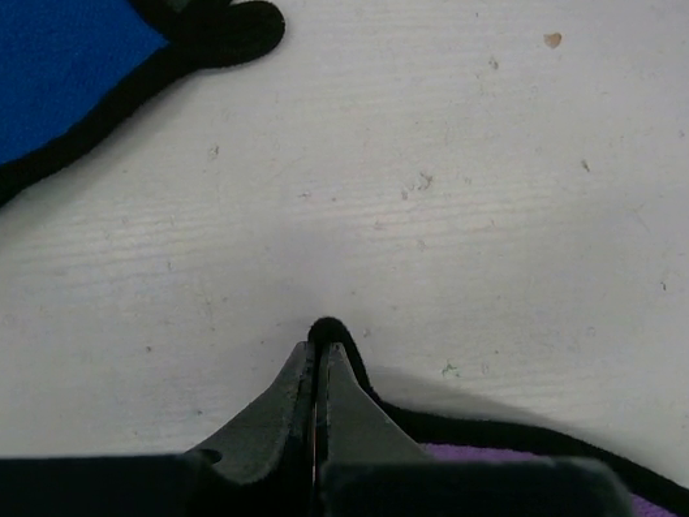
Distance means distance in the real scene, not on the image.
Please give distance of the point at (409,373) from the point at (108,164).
12.7 centimeters.
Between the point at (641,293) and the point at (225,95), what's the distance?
16.6 centimeters.
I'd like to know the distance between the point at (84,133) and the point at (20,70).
3.0 centimeters.
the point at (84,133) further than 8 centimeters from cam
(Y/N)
Y.
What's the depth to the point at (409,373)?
18.0 centimeters.
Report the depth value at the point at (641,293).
18.5 centimeters.
